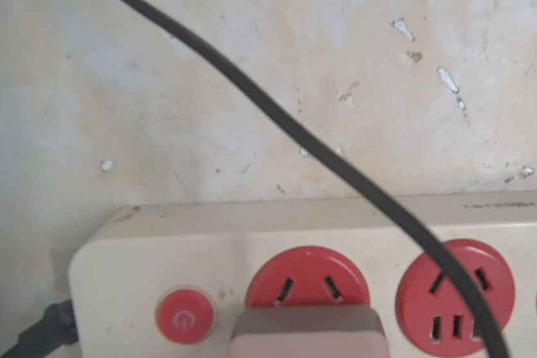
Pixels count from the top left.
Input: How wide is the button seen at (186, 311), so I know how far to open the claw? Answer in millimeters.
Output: Maybe 16 millimeters.
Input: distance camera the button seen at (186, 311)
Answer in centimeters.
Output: The button seen at (186, 311) sits about 12.1 centimeters away.
